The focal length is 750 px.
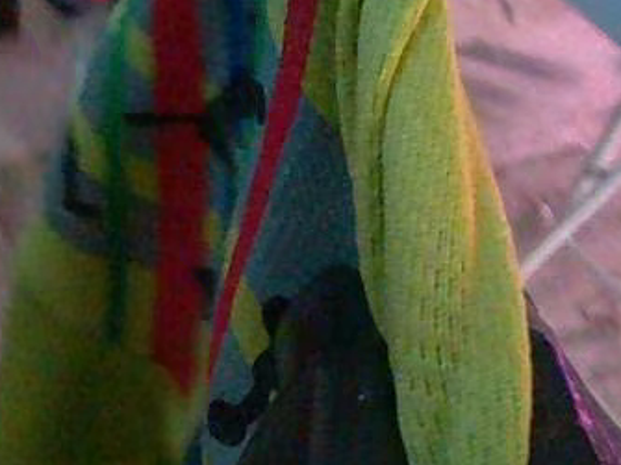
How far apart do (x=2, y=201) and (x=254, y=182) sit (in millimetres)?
1104

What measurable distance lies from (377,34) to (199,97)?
7.8cm

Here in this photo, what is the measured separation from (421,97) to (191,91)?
0.082 m

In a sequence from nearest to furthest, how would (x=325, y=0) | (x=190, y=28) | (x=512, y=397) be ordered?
(x=512, y=397) → (x=325, y=0) → (x=190, y=28)

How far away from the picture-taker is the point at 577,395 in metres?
0.064

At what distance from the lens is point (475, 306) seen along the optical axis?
2.43 inches

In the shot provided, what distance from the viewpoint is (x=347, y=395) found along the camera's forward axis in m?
0.062

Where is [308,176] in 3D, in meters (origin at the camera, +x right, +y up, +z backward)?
(0.000, 0.007, -0.096)

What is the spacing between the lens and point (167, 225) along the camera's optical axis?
0.159 m

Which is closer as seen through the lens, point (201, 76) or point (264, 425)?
point (264, 425)

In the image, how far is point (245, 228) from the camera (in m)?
0.109

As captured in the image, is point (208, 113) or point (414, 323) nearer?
point (414, 323)

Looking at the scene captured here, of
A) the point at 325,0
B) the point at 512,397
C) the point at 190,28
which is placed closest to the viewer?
the point at 512,397

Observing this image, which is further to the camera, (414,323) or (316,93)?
(316,93)

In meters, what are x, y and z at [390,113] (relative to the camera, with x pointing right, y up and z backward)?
(0.007, 0.010, -0.066)

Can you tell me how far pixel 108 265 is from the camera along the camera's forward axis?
0.546 ft

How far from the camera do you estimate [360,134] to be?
0.223ft

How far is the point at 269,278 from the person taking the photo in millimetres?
106

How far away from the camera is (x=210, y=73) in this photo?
0.135 metres

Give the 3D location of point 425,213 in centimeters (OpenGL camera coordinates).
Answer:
(1.0, 0.2, -6.3)

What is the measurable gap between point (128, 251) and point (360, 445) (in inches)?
4.53

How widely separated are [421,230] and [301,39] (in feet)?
0.118
